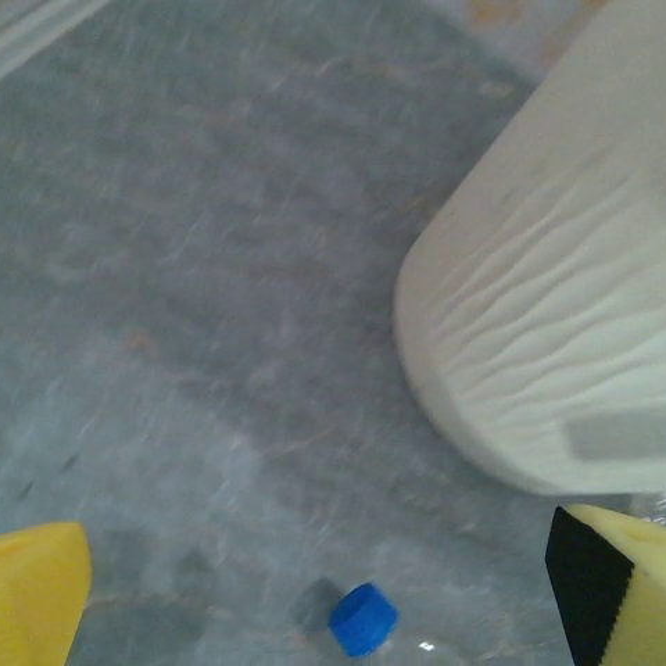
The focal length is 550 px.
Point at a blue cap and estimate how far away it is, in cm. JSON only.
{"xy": [354, 637], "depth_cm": 24.9}
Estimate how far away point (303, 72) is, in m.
0.423
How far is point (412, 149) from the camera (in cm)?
43.2
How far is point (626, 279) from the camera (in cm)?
19.0
